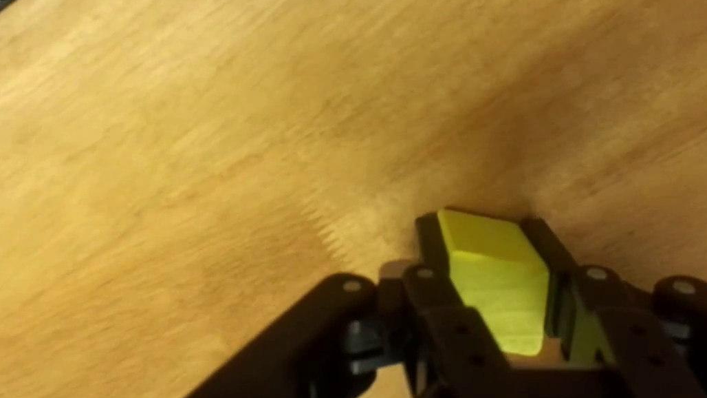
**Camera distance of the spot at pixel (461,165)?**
Around 6.5 inches.

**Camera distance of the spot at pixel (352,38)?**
Around 6.1 inches.

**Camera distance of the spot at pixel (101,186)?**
Around 6.9 inches.

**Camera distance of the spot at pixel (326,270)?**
Around 7.1 inches.

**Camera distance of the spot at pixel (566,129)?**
Around 6.2 inches.

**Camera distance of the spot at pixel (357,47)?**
Around 6.1 inches.

